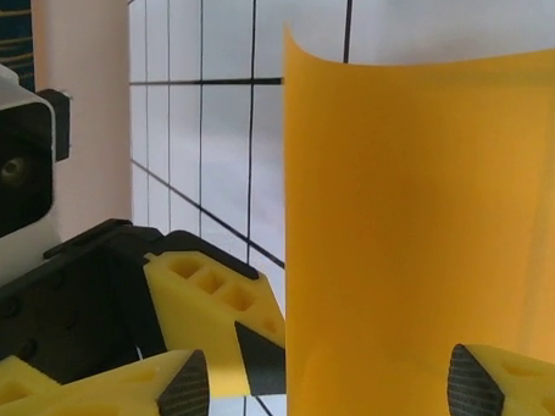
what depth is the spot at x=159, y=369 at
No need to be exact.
~0.08 m

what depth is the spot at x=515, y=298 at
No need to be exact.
~0.13 m

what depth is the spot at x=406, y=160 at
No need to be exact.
~0.17 m

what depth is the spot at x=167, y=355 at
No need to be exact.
~0.09 m

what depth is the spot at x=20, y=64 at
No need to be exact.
~0.63 m

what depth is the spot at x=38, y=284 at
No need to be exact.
~0.16 m

